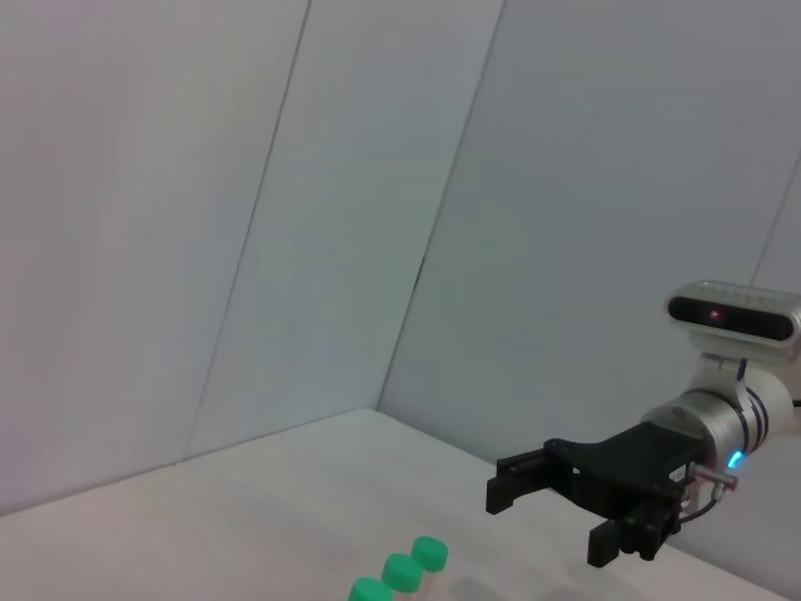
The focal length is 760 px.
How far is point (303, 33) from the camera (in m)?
0.670
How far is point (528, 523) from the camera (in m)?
0.843
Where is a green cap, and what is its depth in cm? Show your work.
Location: (429, 551)
Opposite edges: (413, 549), (445, 559)
Span in pixels = sqrt((445 - 413)^2 + (559 - 549)^2) = 34 px
Real span: about 1.9 cm
Depth = focal length * real span / span in pixels = 760 * 1.9 / 34 = 42.5 cm
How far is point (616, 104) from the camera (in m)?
0.955
